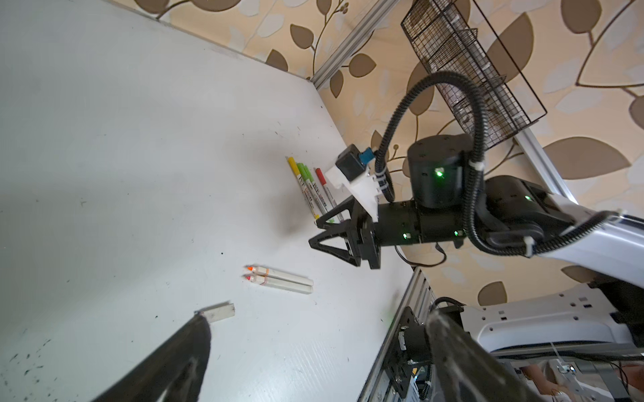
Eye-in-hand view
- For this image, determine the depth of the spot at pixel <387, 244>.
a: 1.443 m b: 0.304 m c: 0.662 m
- b
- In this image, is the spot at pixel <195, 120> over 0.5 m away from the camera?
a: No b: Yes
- a
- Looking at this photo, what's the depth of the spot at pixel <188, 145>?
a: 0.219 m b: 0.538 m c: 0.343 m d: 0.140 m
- c
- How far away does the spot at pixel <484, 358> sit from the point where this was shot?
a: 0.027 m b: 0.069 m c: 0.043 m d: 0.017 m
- b
